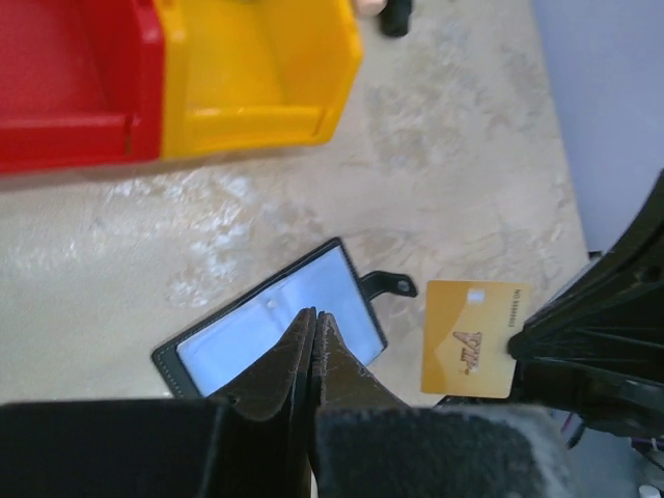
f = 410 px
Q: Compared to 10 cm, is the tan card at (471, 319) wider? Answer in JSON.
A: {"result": false}
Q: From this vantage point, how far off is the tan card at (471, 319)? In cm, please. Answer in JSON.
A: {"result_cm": 22.7}
